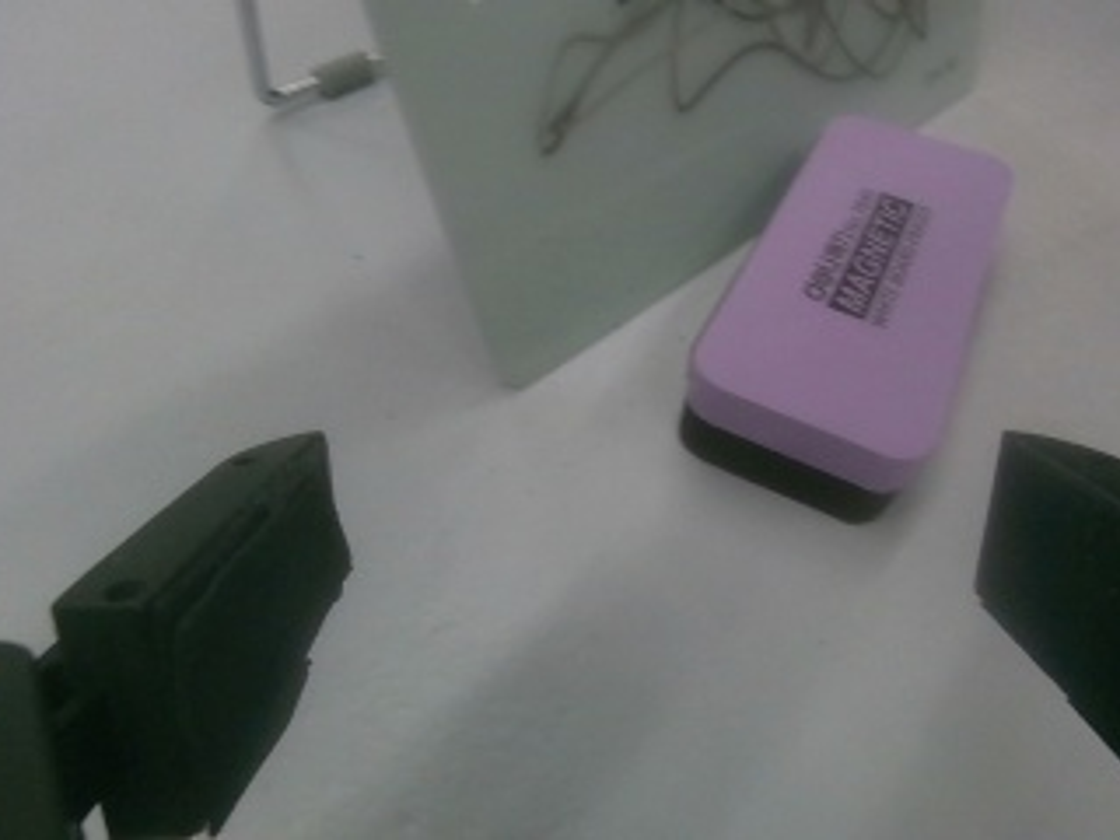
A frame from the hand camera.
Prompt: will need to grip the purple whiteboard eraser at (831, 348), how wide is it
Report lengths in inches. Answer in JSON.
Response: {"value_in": 2.0}

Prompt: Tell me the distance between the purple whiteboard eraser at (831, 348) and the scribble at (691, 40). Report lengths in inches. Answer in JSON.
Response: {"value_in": 3.2}

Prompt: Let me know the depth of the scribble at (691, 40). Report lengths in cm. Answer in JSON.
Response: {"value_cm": 18.0}

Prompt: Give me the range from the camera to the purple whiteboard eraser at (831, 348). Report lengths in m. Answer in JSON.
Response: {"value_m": 0.160}

